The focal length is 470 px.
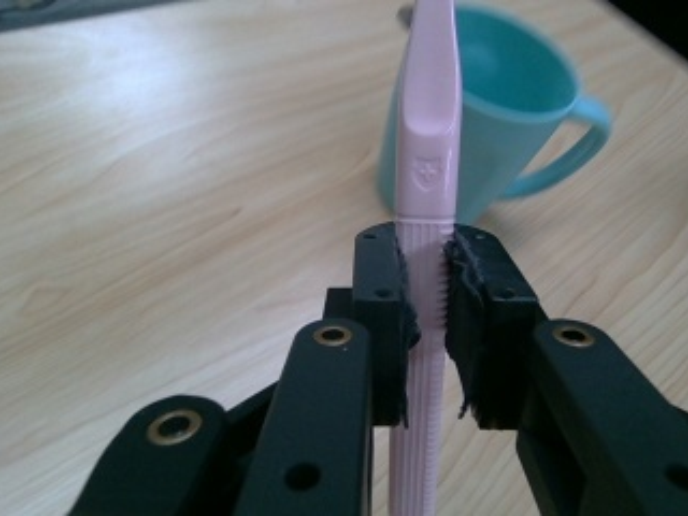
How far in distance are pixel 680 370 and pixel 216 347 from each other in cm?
26.6

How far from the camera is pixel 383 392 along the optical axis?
8.2cm

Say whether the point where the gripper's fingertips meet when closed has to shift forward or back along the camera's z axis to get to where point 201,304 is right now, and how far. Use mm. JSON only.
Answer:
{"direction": "forward", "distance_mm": 121}

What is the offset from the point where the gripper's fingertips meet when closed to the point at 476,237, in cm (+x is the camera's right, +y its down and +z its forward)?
(1.0, -0.6, -1.4)

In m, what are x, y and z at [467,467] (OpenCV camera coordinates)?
(0.058, 0.097, 0.212)

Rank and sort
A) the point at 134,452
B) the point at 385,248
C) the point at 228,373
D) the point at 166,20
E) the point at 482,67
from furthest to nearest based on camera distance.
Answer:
1. the point at 166,20
2. the point at 482,67
3. the point at 228,373
4. the point at 385,248
5. the point at 134,452

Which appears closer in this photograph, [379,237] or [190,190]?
[379,237]

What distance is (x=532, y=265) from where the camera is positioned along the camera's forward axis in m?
0.29

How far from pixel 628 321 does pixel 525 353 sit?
251 millimetres

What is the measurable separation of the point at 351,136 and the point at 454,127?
9.27 inches

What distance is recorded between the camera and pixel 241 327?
22.9 centimetres

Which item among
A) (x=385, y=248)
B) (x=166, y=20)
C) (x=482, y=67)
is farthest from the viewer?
(x=166, y=20)

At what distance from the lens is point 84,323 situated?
216 mm

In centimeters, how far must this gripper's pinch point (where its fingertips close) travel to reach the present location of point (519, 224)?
22.0

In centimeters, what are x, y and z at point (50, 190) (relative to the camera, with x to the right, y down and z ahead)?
(-15.2, -3.5, 25.2)

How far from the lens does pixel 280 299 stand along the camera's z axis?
0.24 meters

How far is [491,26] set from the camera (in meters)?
0.25

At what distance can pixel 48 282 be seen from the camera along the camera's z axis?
0.735ft

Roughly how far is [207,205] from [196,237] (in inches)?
0.89

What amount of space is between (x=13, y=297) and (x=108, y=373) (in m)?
0.06

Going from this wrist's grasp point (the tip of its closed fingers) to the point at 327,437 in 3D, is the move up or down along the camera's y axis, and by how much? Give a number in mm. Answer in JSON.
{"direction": "down", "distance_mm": 19}

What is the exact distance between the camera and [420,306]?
0.10 metres

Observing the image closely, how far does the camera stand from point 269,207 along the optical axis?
0.27m

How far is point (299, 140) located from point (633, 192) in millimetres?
261

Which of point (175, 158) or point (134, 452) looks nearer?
point (134, 452)

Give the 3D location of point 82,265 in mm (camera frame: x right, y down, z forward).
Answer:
(-125, 4, 232)

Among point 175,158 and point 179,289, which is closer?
point 179,289
